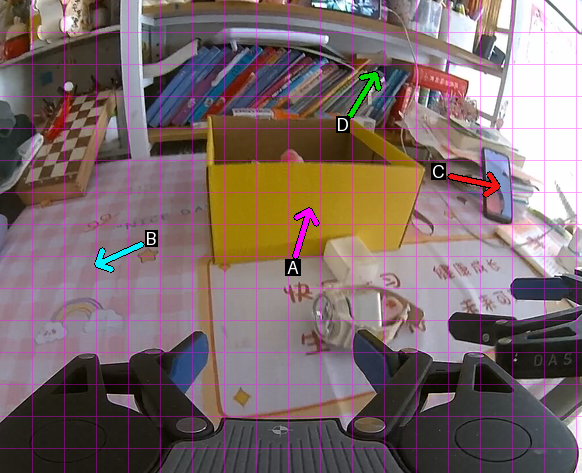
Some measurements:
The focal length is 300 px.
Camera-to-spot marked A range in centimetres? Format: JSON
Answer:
{"value_cm": 31.4}
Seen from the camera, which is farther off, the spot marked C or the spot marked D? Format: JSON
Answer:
{"value": "spot marked D"}
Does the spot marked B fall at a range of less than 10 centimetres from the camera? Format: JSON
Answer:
{"value": false}
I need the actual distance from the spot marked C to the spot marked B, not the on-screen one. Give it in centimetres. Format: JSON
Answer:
{"value_cm": 69.9}
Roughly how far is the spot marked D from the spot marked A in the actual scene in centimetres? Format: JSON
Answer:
{"value_cm": 55.6}
